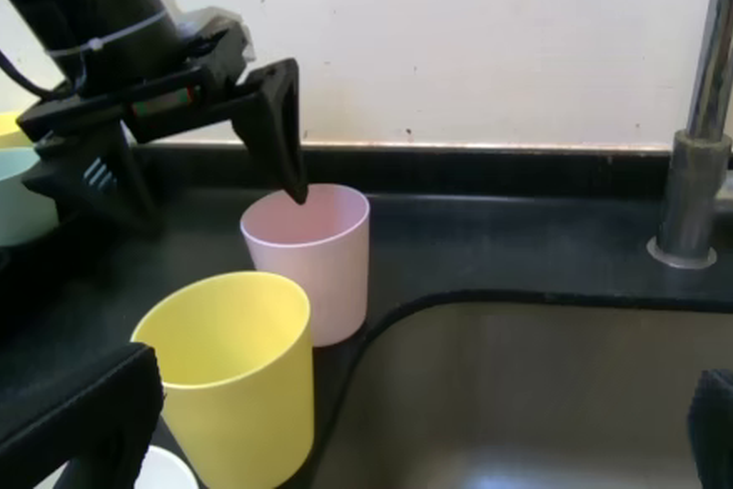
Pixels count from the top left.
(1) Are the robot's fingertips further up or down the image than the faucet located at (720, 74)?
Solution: down
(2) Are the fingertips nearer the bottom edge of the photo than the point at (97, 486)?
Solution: no
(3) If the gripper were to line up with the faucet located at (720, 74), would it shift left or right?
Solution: right
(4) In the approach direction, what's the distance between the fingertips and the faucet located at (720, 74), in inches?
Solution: 11.2
